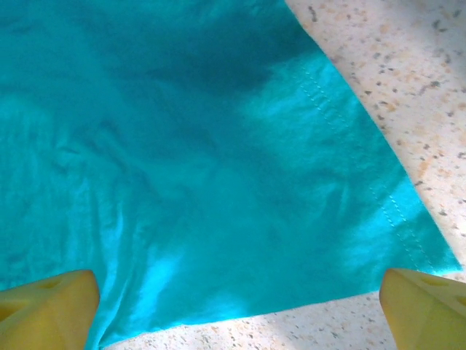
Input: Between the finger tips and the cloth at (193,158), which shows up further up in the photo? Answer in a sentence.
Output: The cloth at (193,158) is further up in the photo.
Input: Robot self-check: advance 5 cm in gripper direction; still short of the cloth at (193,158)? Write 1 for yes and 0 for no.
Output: 1
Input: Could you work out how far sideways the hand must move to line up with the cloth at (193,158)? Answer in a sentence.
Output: To be in line with the cloth at (193,158), the fingertips should slide 3.0 cm to the left.
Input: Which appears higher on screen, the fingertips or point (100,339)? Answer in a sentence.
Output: The fingertips are higher in the picture.
